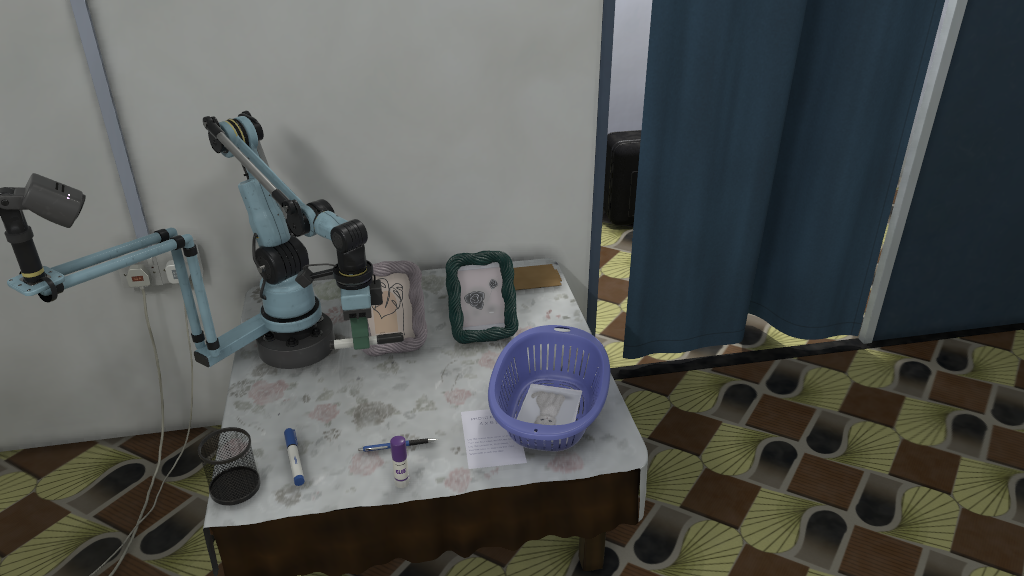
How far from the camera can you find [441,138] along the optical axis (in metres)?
1.820

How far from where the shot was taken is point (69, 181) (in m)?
1.714

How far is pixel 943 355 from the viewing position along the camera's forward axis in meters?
2.359

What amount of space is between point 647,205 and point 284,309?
37.47 inches

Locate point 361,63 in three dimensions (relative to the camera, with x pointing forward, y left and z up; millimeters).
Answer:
(1702, 320, 477)

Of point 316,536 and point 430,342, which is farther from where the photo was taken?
point 430,342

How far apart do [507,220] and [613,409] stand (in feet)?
2.062

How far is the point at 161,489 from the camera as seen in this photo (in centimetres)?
191.5

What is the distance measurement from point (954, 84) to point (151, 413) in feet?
7.224

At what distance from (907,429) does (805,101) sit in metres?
0.894

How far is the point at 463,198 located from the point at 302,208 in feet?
1.871

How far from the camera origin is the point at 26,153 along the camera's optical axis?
1668 millimetres

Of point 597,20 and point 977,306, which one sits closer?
point 597,20

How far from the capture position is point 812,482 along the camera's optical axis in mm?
1924

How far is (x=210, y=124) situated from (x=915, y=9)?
1.609 m

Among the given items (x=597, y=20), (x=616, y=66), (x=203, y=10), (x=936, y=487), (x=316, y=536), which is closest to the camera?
(x=316, y=536)

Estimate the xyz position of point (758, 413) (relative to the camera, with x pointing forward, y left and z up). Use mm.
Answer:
(2141, -659, -336)

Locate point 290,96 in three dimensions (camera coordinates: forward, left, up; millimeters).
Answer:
(1709, 473, 409)

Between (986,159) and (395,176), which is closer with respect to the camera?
(395,176)

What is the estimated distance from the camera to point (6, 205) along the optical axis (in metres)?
1.104

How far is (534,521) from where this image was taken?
1.398m

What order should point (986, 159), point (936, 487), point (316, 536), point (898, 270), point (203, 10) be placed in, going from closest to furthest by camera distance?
1. point (316, 536)
2. point (203, 10)
3. point (936, 487)
4. point (986, 159)
5. point (898, 270)

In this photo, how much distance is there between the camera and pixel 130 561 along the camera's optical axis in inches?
68.28
